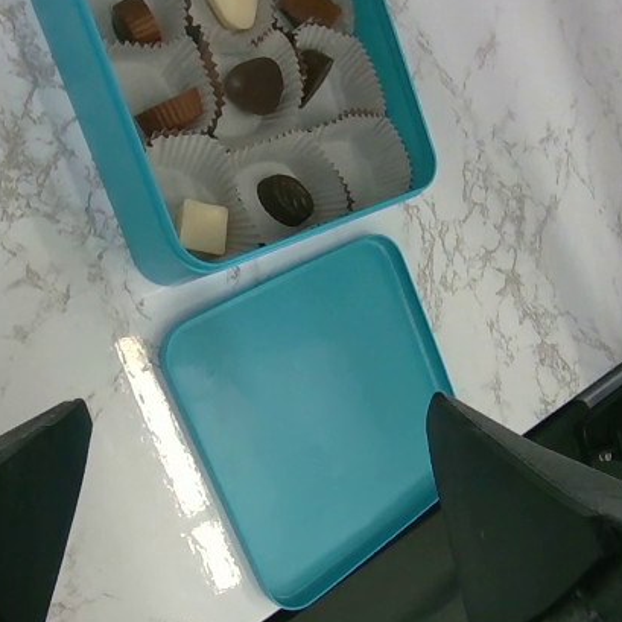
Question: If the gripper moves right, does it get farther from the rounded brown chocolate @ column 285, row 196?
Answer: nope

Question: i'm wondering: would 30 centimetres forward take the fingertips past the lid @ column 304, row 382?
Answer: yep

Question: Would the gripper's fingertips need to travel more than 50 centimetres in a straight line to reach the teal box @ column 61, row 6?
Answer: nope

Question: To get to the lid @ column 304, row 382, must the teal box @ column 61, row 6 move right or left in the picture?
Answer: right

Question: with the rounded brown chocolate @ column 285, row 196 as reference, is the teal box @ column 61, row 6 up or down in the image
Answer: up

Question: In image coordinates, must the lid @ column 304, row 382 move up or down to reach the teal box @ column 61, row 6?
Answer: up

